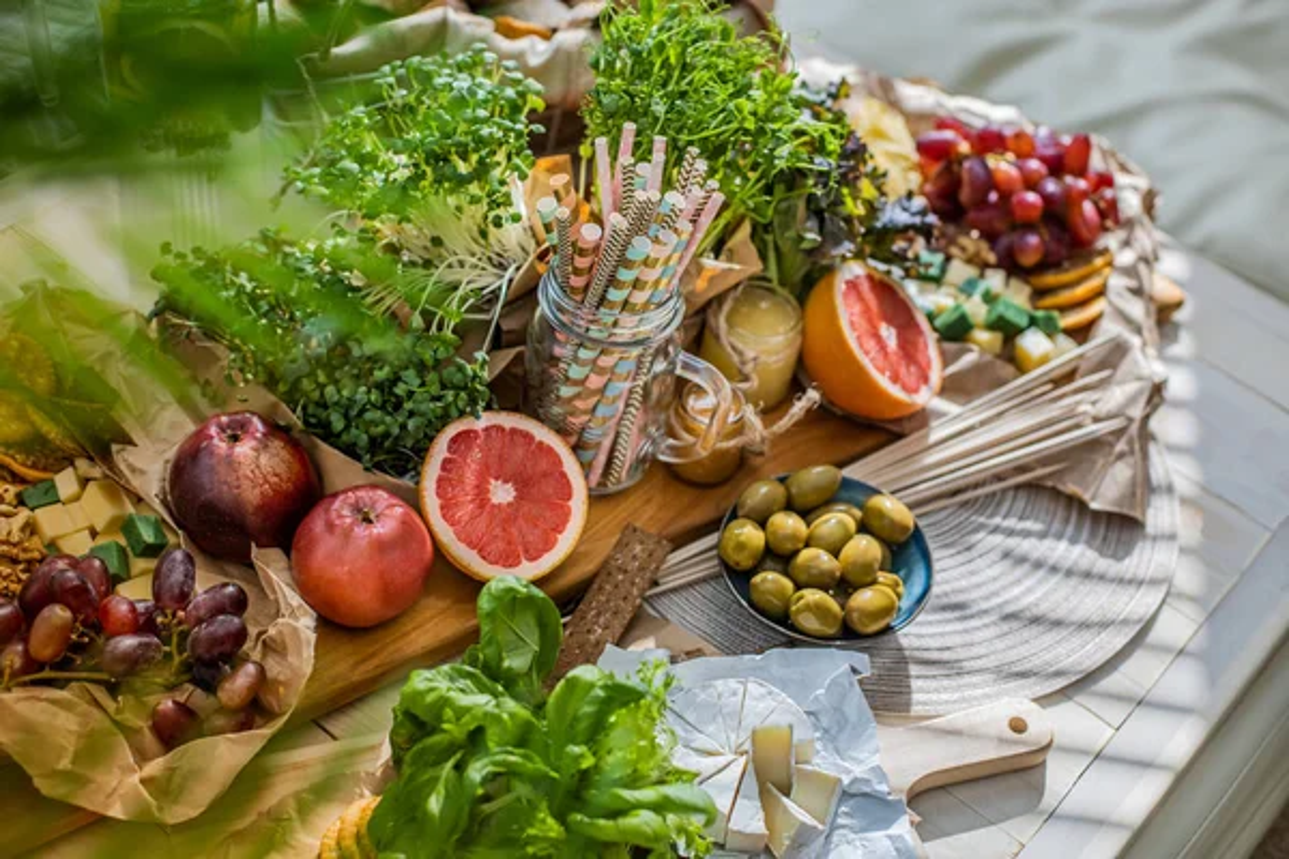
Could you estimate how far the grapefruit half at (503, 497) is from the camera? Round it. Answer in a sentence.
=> It's roughly 1.3 m from the lens.
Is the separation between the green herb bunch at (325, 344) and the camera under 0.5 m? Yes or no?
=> No
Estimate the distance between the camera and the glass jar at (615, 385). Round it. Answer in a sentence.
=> It's roughly 1.3 m from the lens.
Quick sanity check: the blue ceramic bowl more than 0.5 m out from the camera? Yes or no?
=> Yes
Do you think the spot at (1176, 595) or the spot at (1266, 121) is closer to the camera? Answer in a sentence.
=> The spot at (1176, 595) is the nearer one.
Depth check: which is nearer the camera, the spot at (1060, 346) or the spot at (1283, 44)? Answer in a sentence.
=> The spot at (1060, 346) is nearer.
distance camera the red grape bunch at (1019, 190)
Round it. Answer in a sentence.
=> That's 1.6 m.
